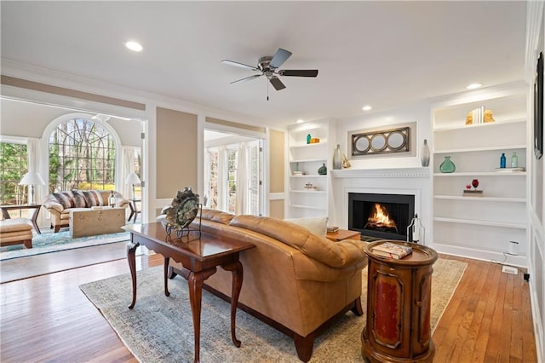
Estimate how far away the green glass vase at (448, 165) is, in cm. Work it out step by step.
Endpoints: (447, 156), (447, 173)
Physical span: about 27.7 cm
Span in the image = 173 - 156 = 17 px
Focal length: about 260 px
Distance from the camera = focal length * physical span / span in the image = 260 * 27.7 / 17 = 423.6 cm
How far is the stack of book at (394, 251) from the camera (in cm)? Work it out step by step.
Endpoints: (373, 246), (410, 254)
Physical span: about 25.3 cm
Span in the image = sqrt((410 - 373)^2 + (254 - 246)^2) = 38 px
Distance from the camera = focal length * physical span / span in the image = 260 * 25.3 / 38 = 173.1 cm
